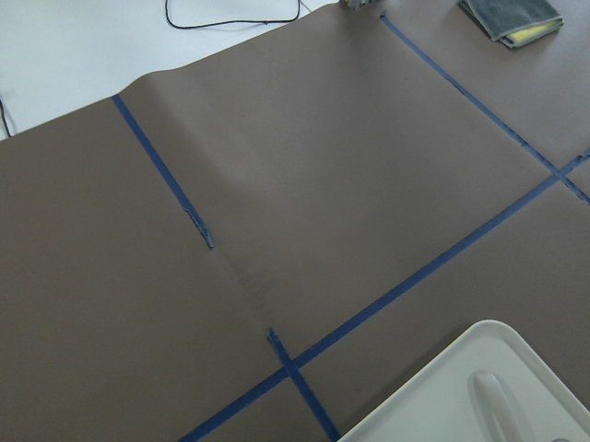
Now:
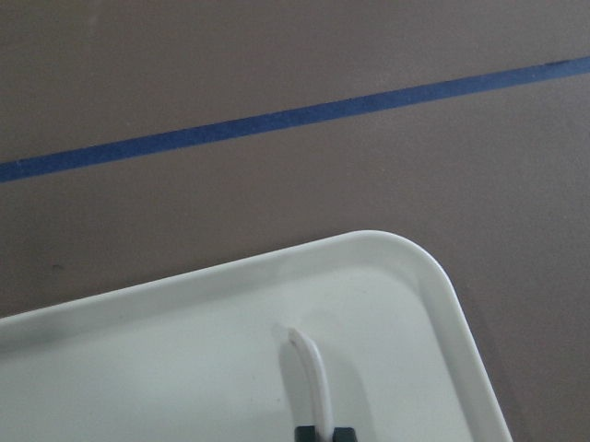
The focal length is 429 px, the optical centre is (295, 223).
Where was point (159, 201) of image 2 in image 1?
[378, 343]
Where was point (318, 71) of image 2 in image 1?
[409, 252]
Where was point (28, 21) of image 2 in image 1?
[263, 274]
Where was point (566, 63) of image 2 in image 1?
[507, 208]
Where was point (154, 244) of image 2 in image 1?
[387, 364]
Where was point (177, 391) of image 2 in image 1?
[434, 423]
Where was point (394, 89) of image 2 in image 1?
[445, 249]
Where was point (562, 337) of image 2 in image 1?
[561, 338]
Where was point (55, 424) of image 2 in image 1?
out of view
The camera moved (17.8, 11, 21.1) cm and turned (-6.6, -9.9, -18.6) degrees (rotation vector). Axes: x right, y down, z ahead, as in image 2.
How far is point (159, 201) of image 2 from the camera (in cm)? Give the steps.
In image 1: (378, 343)
Lens distortion: small
Without the rotation = (378, 343) rotated by (6.6, 9.9, 18.6) degrees = (417, 328)
Disparity in x = 417 - 159 = 258 px
Pixels from centre = 417 - 295 = 122 px
Depth = (focal length * move right - pixels from centre * move ahead) / disparity = (429 * 17.8 - 122 * 21.1) / 258 = (7636.2 - 2574.2) / 258 = 5062 / 258 = 19.6 cm
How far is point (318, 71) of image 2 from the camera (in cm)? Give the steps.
In image 1: (409, 252)
Lens distortion: small
Without the rotation = (409, 252) rotated by (6.6, 9.9, 18.6) degrees = (482, 253)
Disparity in y = 253 - 71 = 182 px
Pixels from centre = 253 - 223 = 30 px
Depth = (focal length * move down - pixels from centre * move ahead) / disparity = (429 * 11 - 30 * 21.1) / 182 = (4719 - 633) / 182 = 4086 / 182 = 22.5 cm
